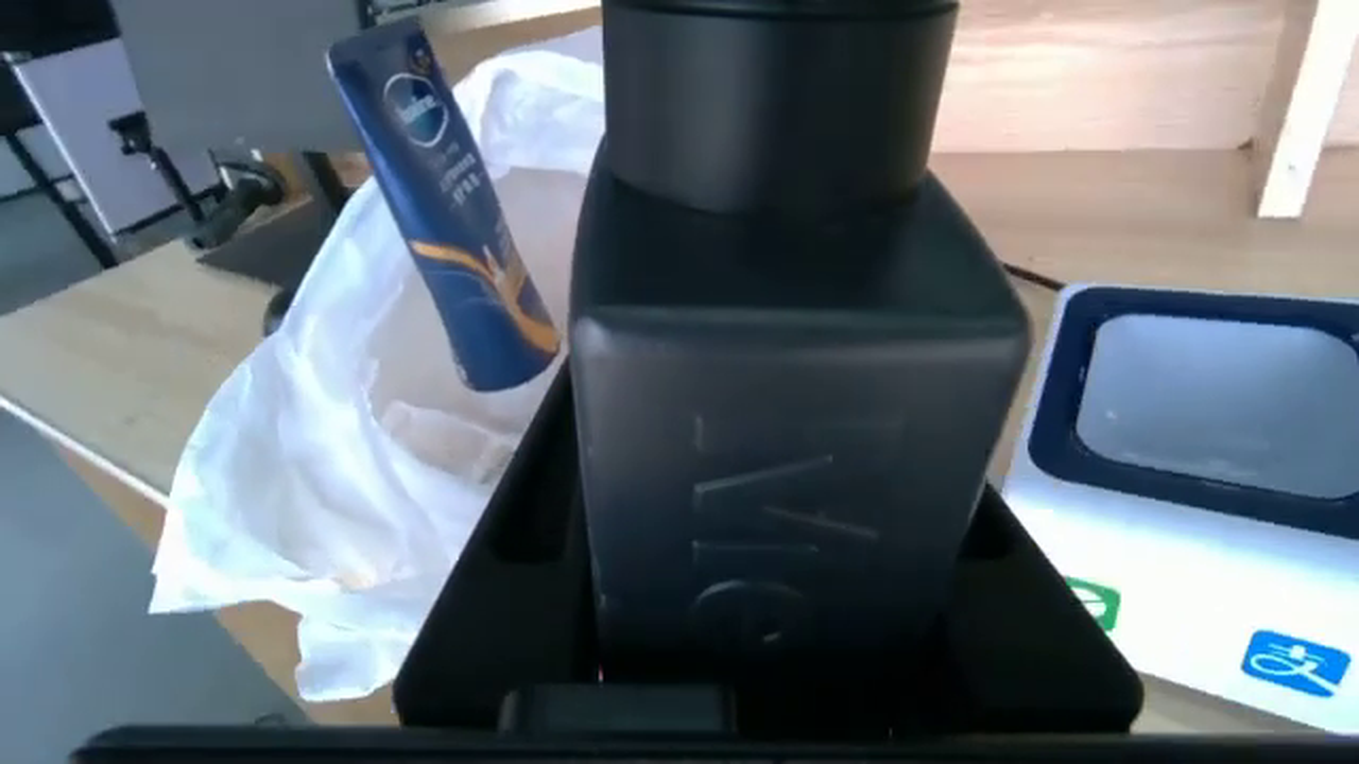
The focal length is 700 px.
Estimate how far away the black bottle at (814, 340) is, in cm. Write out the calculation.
True size ≈ 3.6 cm
Opposite edges: (572, 340), (1028, 340)
Size in pixels = 1028 - 572 = 456 px
Depth = focal length * true size / size in pixels = 700 * 3.6 / 456 = 5.5 cm
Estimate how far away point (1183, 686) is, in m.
0.20
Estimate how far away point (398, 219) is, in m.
0.29
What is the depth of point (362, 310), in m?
0.34
